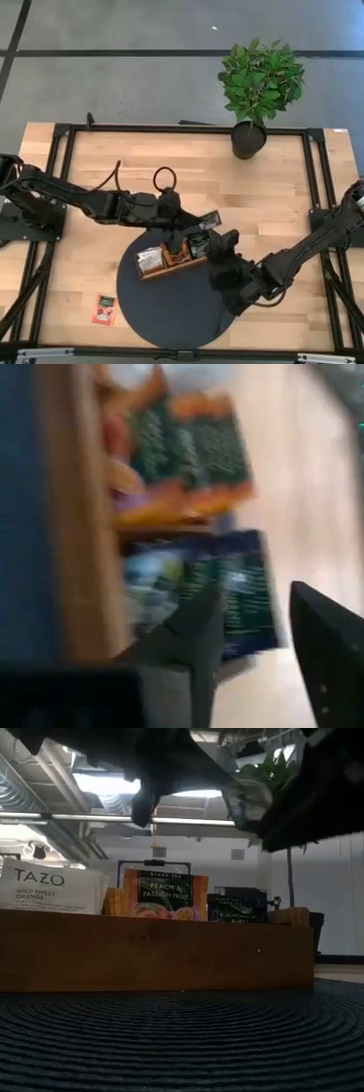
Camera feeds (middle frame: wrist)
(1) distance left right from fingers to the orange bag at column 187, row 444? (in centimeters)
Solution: 3 cm to the left
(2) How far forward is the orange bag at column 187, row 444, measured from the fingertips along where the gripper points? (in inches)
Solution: 4 in
